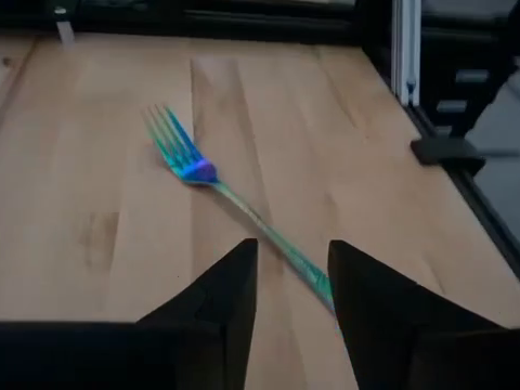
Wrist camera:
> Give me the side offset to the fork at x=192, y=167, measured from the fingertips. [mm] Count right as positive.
-61
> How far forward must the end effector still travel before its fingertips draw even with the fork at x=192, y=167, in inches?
5.2
